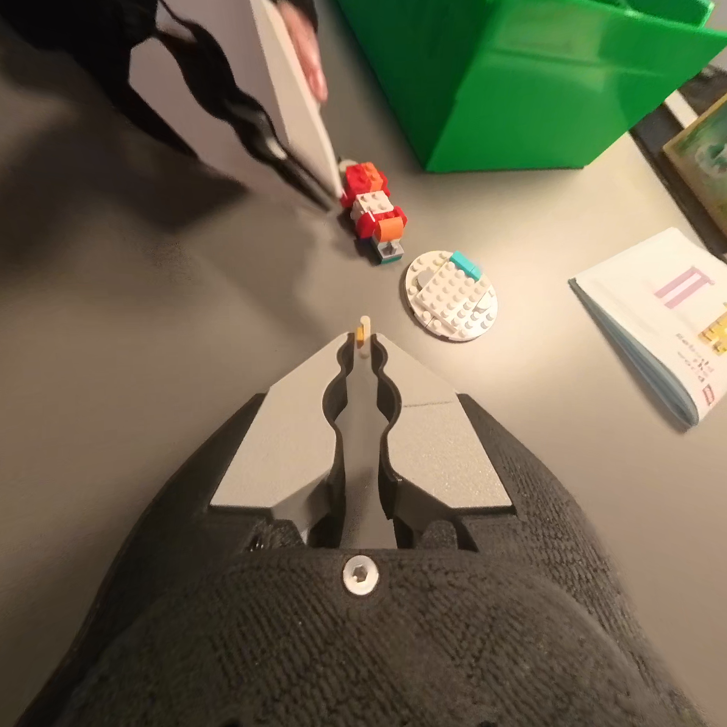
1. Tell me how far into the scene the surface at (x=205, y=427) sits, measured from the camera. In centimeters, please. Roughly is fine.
Depth: 13 centimeters.
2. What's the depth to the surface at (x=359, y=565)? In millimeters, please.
It's about 52 millimeters away.
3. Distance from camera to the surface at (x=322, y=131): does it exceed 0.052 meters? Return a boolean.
true
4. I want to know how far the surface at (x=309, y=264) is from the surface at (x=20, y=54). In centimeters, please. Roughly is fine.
~21 centimeters
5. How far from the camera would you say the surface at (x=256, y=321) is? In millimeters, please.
Looks like 158 millimeters.
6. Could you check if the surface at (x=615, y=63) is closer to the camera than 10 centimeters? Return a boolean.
false
